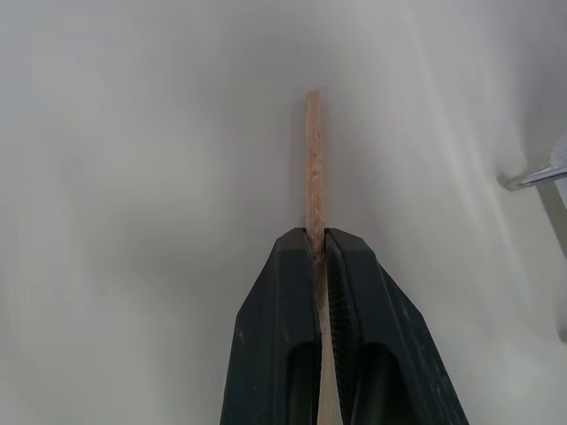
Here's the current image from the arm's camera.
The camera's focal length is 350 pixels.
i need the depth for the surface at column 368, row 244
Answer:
10.5 centimeters
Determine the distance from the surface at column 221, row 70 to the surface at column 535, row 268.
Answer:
11.8 centimeters
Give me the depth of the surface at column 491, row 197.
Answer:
11.5 centimeters
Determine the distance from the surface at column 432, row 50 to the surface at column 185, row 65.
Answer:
7.9 centimeters
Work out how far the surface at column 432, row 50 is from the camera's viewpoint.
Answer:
11.4 centimeters
